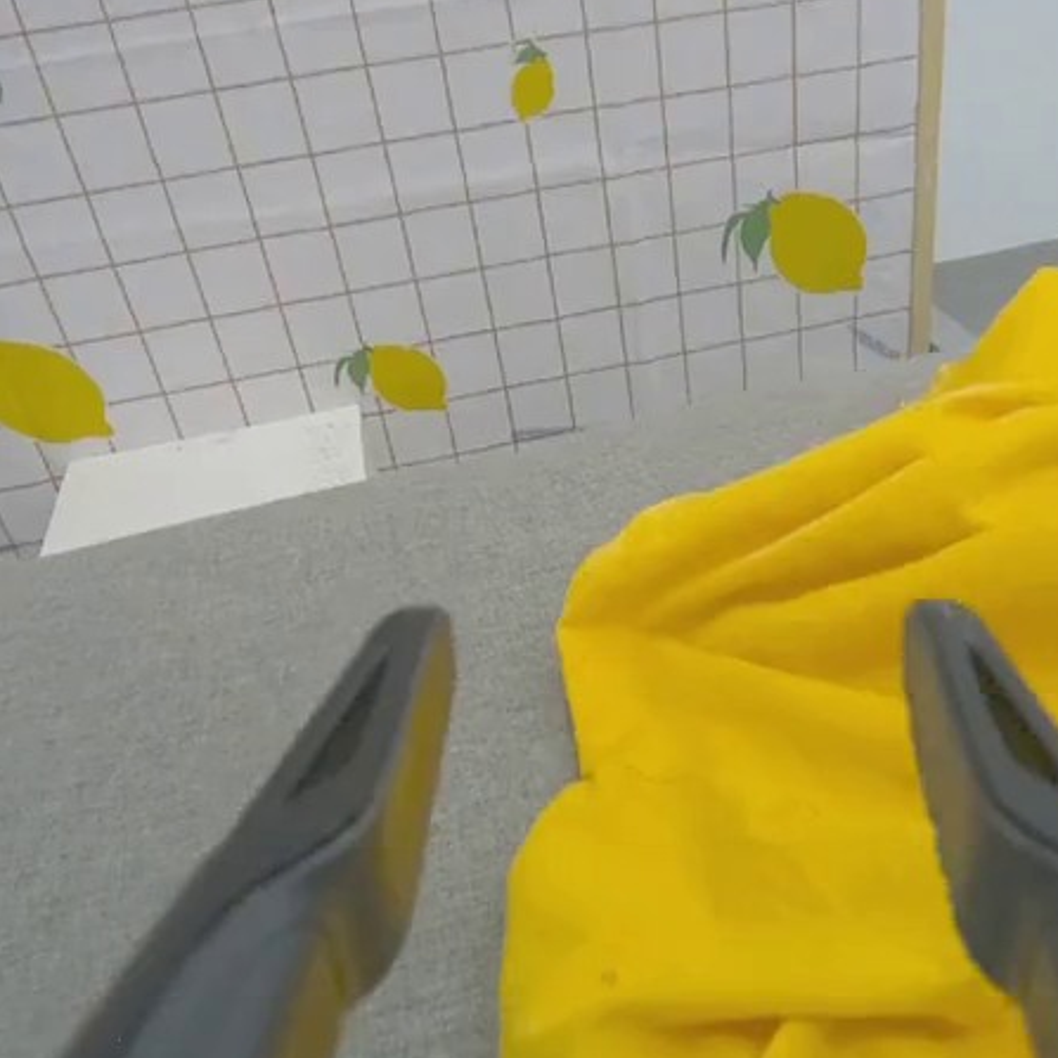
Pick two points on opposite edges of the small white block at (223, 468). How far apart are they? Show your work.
Real span ≈ 21.9 cm
Edges: (52, 510), (363, 435)
Apparent span = √((363 − 52)² + (510 − 435)²) = 320 px
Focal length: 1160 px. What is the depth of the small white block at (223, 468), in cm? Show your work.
Distance from the camera = focal length × real span / apparent span = 1160 × 21.9 / 320 = 79.4 cm
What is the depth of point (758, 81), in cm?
81.0
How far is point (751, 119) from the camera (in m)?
0.824
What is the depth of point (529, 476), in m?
0.370
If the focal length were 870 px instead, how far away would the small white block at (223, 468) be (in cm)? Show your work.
Distance from the camera = focal length × real span / apparent span = 870 × 21.9 / 320 = 59.5 cm
